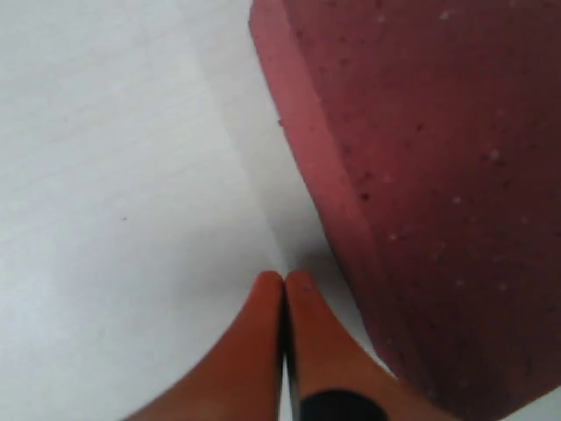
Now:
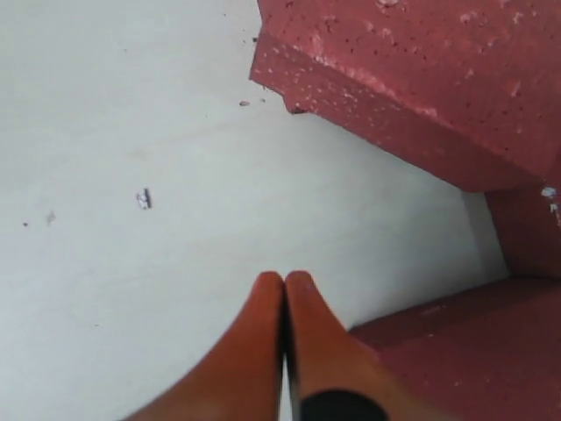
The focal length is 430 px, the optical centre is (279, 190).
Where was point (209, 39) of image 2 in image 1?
out of view
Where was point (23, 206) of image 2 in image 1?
out of view
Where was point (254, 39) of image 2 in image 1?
out of view
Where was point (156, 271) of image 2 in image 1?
out of view
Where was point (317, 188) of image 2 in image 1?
out of view
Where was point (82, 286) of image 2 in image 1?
out of view
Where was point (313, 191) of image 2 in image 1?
out of view
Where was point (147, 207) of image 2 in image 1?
out of view
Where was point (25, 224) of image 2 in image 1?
out of view
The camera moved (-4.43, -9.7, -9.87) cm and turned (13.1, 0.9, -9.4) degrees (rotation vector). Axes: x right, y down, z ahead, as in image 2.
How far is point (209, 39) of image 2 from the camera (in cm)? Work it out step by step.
In image 1: out of view, so can't triangulate
Depth ≈ 24.8 cm
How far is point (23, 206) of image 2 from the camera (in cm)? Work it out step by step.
In image 1: out of view, so can't triangulate
Depth ≈ 21.9 cm
